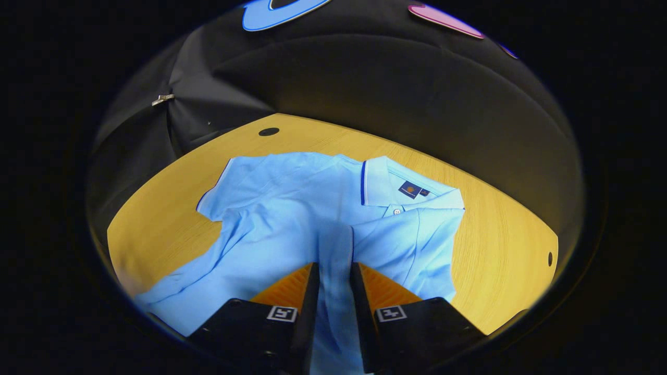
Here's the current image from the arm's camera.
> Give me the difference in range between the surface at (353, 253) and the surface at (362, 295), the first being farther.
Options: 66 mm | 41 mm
66 mm
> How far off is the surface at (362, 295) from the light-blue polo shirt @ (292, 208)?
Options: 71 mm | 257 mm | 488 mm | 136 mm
136 mm
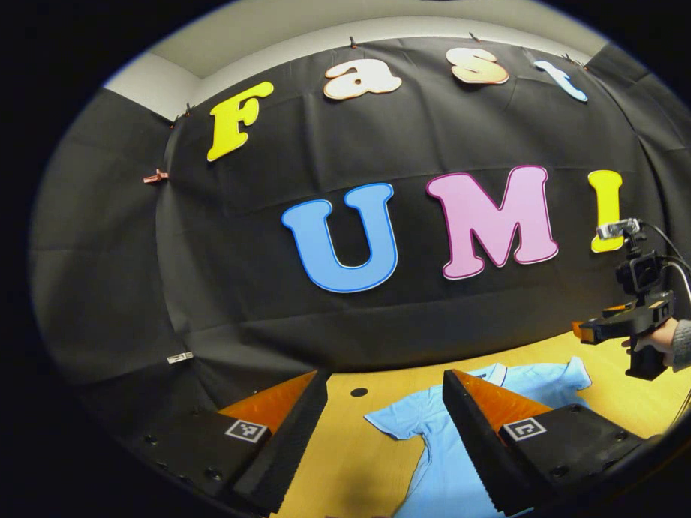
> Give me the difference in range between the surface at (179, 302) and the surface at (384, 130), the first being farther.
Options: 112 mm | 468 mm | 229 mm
112 mm
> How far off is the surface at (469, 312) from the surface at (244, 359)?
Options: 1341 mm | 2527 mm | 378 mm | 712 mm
712 mm
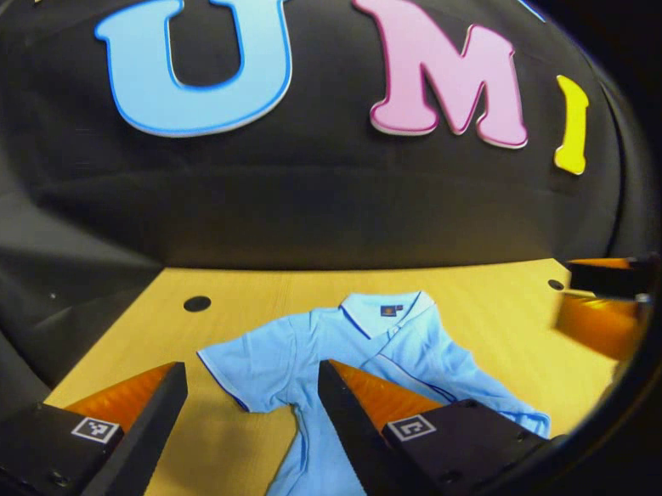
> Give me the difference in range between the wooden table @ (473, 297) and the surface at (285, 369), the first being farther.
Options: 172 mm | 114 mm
172 mm
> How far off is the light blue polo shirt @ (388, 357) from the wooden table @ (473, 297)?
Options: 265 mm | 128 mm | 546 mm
265 mm
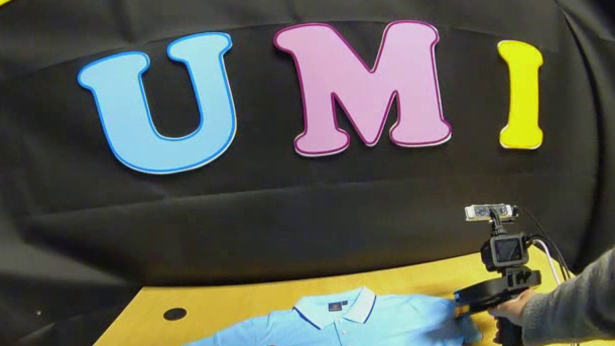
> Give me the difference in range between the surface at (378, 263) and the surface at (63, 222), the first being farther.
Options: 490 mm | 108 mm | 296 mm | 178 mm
178 mm
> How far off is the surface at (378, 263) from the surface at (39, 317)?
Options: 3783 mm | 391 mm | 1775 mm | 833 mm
833 mm
